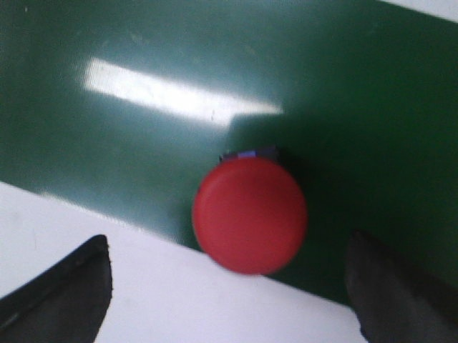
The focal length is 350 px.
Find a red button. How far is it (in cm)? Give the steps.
Position in the image: (250, 210)
Edges: (250, 158), (250, 274)
Size in pixels = 274 - 158 = 116 px
Real size ≈ 4.0 cm
Distance from the camera = focal length * real size / size in pixels = 350 * 4.0 / 116 = 12.1 cm
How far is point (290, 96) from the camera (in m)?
0.184
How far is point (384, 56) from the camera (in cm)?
17.8
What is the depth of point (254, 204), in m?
0.121
